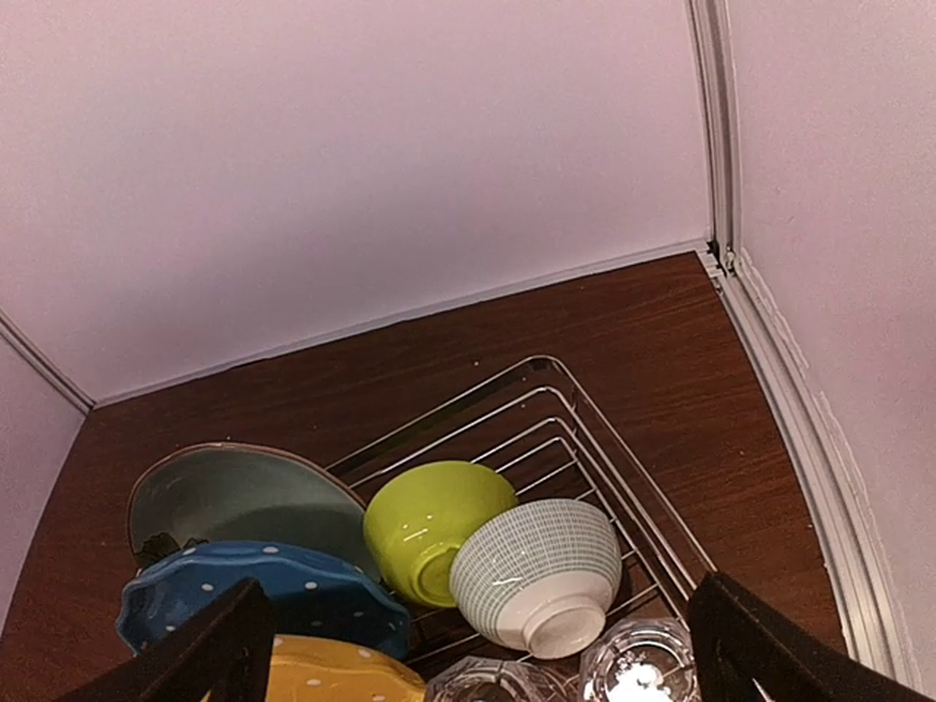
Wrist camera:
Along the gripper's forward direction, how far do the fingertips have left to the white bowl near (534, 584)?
0.111 m
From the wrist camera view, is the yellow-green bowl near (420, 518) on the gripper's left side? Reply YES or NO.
YES
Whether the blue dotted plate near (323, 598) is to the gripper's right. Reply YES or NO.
NO
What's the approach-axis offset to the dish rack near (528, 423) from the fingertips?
0.322 m
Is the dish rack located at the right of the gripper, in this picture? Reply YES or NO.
YES
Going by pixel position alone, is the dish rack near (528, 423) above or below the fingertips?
above
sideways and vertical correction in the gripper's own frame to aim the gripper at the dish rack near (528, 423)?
0.046 m right, then 0.156 m down
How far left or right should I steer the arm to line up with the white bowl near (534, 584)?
0.030 m right
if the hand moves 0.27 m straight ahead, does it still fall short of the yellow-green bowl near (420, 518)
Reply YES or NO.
NO
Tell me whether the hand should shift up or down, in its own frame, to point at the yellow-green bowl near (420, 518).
down
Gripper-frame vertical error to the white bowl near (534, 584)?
0.127 m down
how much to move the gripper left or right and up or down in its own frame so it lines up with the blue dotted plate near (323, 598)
0.094 m left, then 0.161 m down
